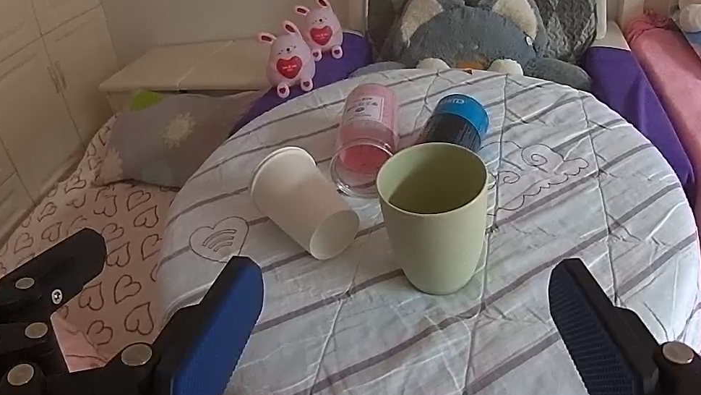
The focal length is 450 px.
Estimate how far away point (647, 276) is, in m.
0.322
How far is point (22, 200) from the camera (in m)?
1.375
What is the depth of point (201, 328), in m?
0.081
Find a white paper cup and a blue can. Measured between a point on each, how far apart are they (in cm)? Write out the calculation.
White paper cup: at (304, 200), depth ~ 36.8 cm
Blue can: at (454, 119), depth ~ 44.8 cm
Gap across the image ~ 15.3 cm
Depth gap = 44.8 - 36.8 = 8.0 cm
Straight-line distance = sqrt(gap across the image**2 + depth gap**2) = sqrt(15.3**2 + 8.0**2) = 17.3 cm
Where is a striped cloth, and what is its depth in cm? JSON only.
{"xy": [412, 347], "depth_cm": 29.7}
